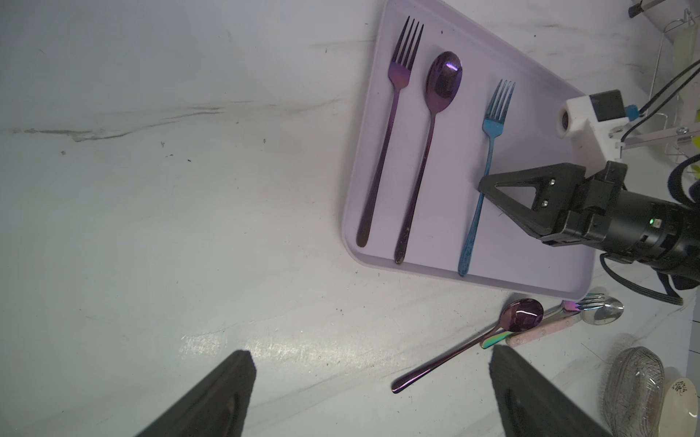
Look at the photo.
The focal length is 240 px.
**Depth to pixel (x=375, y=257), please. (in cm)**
About 25.1 centimetres.

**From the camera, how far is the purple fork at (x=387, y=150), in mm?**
About 252 millimetres.

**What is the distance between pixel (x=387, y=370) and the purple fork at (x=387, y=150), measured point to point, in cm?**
About 21.7 centimetres.

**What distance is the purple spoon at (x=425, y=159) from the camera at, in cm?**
About 26.4 centimetres.

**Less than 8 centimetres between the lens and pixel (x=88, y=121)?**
No.

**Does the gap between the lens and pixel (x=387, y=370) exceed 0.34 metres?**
No.

